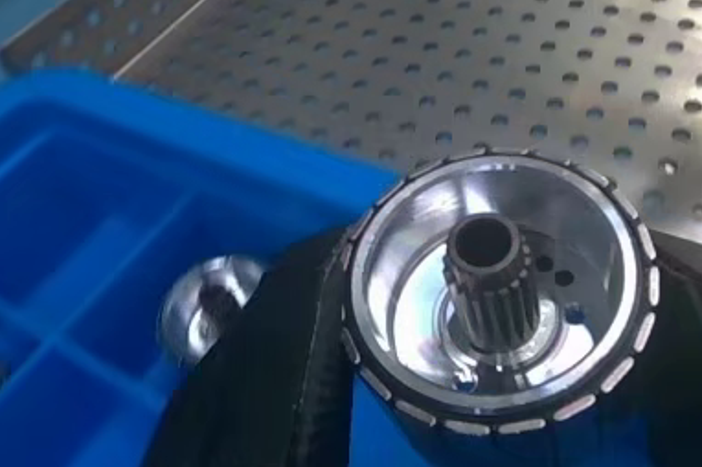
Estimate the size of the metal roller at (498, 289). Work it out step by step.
Real size ≈ 3.8 cm
Edges: (421, 450), (558, 165)
Size in the image = √((558 - 421)² + (450 - 165)²) = 316 px
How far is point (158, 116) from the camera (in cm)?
19.1
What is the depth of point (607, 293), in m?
0.08
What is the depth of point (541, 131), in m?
0.26
